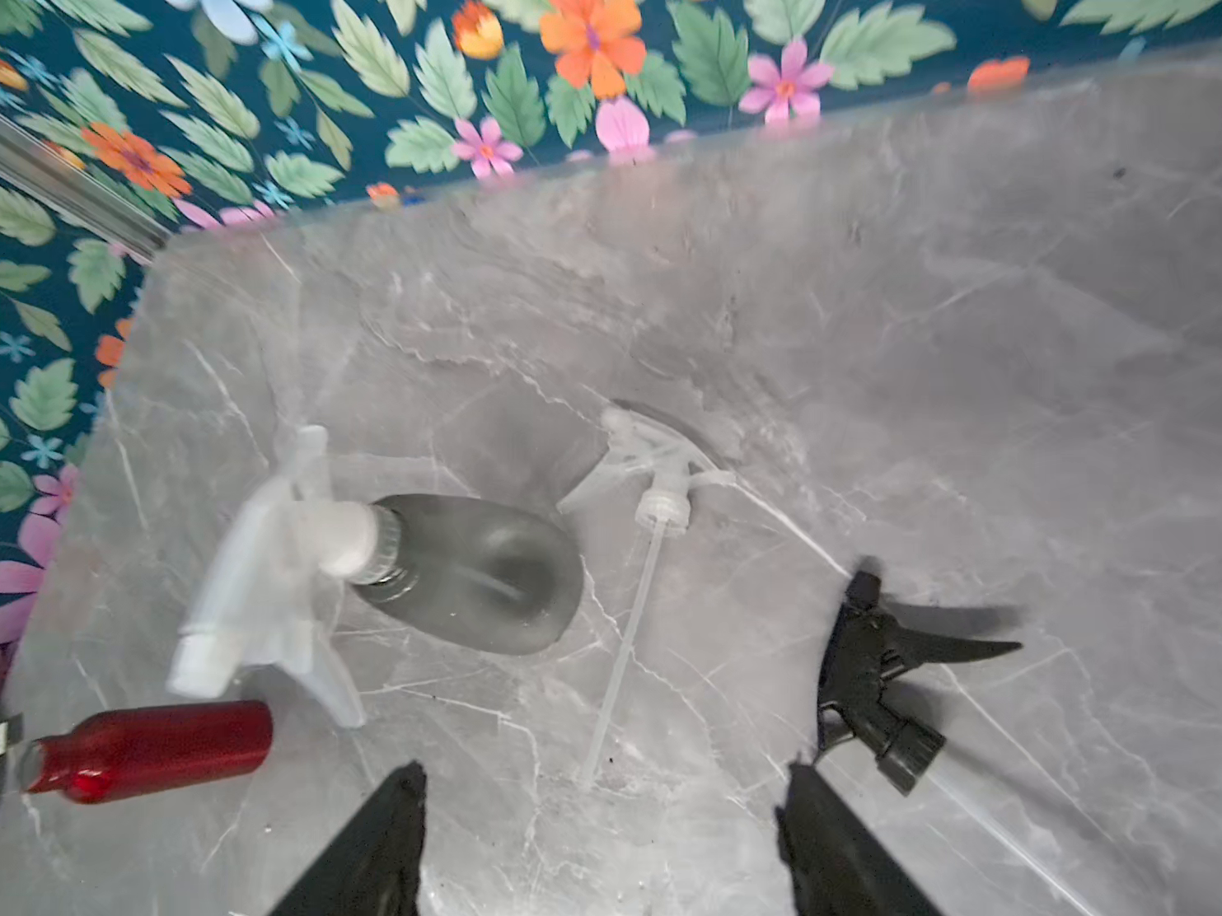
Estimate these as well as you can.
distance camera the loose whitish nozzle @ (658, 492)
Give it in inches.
~13.0 inches
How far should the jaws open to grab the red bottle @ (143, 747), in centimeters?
~5.1 centimeters
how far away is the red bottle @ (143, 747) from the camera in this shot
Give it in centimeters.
~33.2 centimeters
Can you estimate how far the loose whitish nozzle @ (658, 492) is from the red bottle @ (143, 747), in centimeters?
~34.1 centimeters
